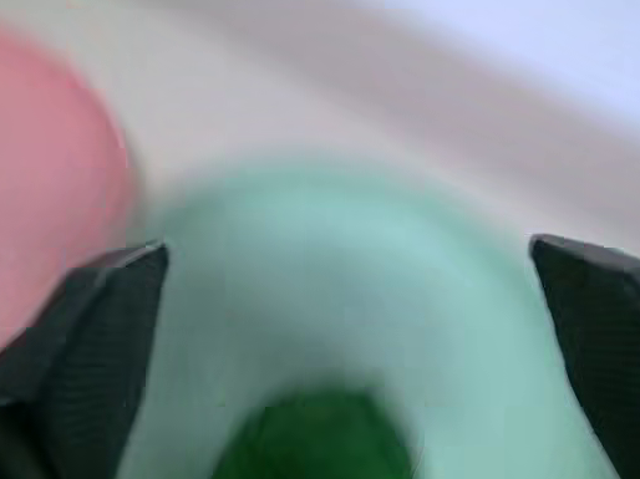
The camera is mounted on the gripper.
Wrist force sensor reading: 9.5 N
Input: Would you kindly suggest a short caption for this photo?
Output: Gripper above colourful tableware
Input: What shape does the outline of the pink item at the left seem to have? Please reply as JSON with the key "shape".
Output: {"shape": "round"}
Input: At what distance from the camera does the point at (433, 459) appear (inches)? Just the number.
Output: 6.0
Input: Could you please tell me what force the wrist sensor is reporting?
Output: 9.5 N
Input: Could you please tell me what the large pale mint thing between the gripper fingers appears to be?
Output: A plate or shallow dish
